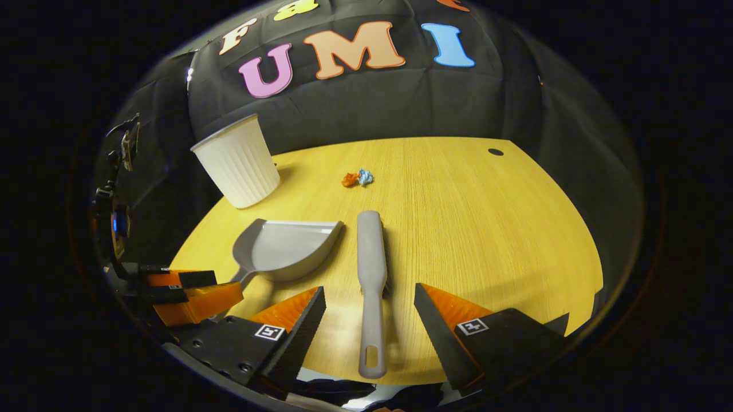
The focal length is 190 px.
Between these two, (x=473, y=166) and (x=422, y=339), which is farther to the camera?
(x=473, y=166)

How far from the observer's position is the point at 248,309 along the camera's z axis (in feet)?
0.688

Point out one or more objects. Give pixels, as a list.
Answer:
- broom (371, 269)

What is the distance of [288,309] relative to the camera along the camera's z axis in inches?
4.02

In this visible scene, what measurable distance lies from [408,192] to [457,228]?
0.460 ft

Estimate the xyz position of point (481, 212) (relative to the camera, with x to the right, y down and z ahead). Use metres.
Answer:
(0.214, 0.003, 0.296)

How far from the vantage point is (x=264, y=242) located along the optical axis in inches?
12.77

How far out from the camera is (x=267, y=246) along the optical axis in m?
0.317

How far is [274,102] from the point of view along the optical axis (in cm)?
59.9

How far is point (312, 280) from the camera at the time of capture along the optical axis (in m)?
0.249

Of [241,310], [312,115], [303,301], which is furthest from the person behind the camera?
[312,115]

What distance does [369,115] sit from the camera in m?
0.653

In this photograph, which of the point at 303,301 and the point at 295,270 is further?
the point at 295,270

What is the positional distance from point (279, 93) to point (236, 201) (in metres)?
0.556

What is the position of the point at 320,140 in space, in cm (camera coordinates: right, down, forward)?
(-21.1, -35.8, 75.2)

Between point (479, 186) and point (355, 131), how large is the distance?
0.566 metres

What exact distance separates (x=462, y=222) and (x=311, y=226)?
0.896 feet

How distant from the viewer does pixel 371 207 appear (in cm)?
35.8
